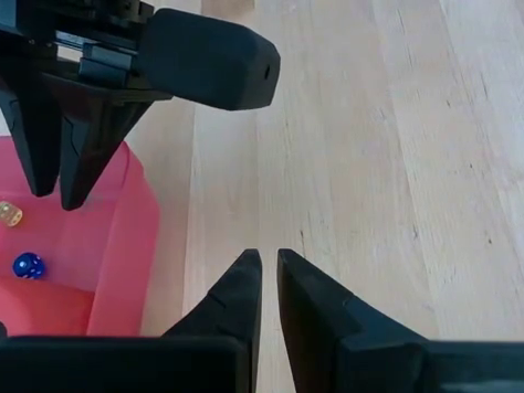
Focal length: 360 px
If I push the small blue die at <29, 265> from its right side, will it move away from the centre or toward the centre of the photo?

away from the centre

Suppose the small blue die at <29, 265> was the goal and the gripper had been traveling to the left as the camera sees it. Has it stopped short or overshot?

stopped short

